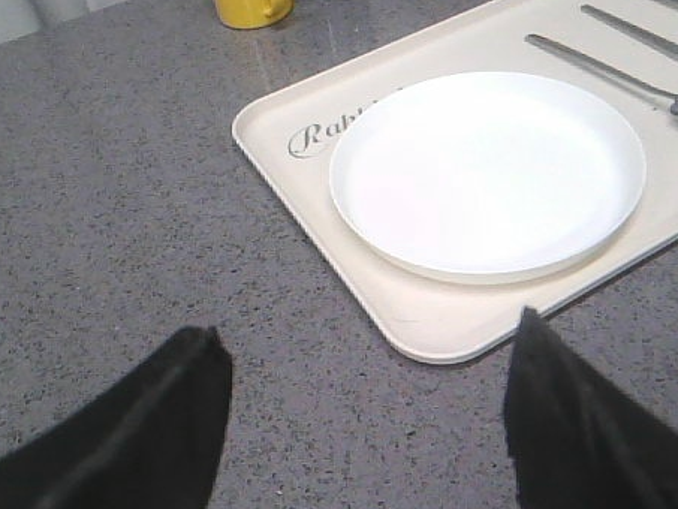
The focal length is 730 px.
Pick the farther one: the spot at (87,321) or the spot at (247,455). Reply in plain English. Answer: The spot at (87,321), by depth.
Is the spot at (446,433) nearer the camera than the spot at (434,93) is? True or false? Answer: true
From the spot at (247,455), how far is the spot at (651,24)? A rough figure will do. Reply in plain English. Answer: Roughly 42 centimeters.
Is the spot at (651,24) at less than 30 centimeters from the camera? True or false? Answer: false
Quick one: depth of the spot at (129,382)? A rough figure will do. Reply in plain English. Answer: 10 centimeters.
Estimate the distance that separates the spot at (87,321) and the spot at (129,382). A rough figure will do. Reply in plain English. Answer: approx 34 centimeters
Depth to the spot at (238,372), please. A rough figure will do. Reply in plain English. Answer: 37 centimeters from the camera.
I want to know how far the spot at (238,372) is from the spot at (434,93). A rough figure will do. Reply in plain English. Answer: About 23 centimeters.
